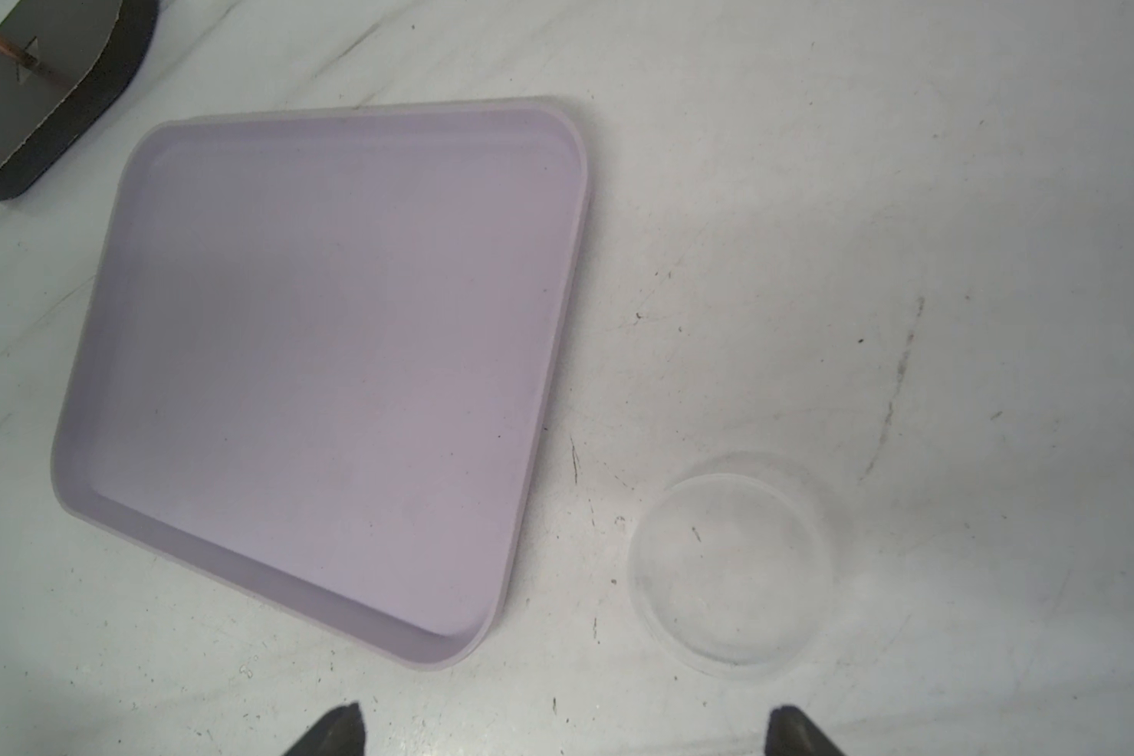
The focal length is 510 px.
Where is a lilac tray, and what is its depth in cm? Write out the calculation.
Location: (300, 427)
Endpoints: (263, 597), (366, 110)
Apparent size = √((366 − 263)² + (597 − 110)²) = 498 px
Real size ≈ 23.2 cm
Depth = focal length × real size ÷ apparent size = 510 × 23.2 ÷ 498 = 23.8 cm
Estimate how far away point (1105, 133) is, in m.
0.157
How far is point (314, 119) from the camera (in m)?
0.273
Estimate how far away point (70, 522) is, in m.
0.317
